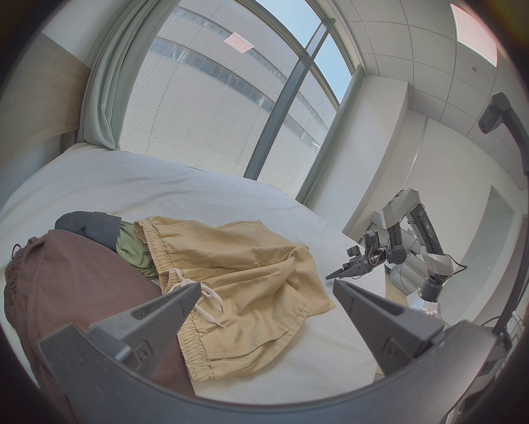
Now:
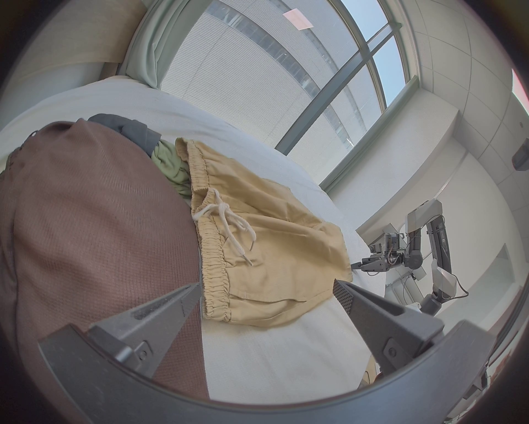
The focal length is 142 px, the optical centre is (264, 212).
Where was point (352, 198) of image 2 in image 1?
[331, 200]
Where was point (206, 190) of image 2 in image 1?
[167, 272]
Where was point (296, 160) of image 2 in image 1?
[269, 178]
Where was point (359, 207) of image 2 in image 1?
[340, 207]
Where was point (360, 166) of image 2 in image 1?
[330, 168]
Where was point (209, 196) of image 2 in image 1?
[172, 277]
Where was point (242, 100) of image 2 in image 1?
[200, 140]
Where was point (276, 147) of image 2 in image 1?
[245, 173]
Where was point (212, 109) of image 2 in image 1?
[174, 156]
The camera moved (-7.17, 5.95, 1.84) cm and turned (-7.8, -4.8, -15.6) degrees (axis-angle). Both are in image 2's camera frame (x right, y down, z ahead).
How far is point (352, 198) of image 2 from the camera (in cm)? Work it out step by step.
In image 1: (331, 200)
Lens distortion: too large to triangulate
Depth ≈ 186.7 cm
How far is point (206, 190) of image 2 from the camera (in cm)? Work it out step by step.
In image 1: (167, 272)
Lens distortion: too large to triangulate
Depth ≈ 20.1 cm
